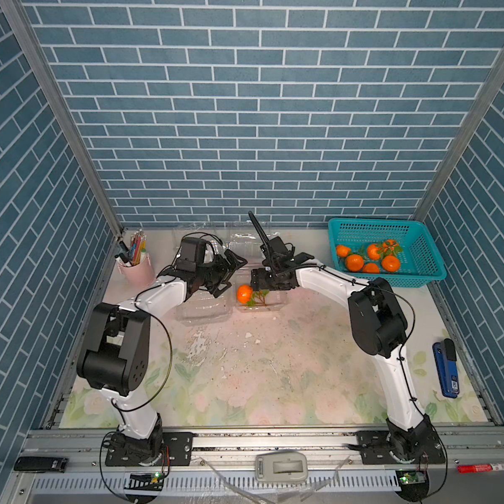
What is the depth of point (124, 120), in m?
0.931
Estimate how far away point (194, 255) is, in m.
0.756
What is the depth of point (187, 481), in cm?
71.4
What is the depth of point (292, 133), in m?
0.961
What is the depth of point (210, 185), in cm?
111.4
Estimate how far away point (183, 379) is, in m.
0.866
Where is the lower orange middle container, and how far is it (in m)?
(391, 243), 1.104 m
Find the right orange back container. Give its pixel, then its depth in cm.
(390, 263), 107.9 cm
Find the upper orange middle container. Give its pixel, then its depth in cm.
(373, 249), 109.6 cm
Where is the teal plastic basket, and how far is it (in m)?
(420, 265), 1.084 m
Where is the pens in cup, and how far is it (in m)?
(130, 255), 1.005 m
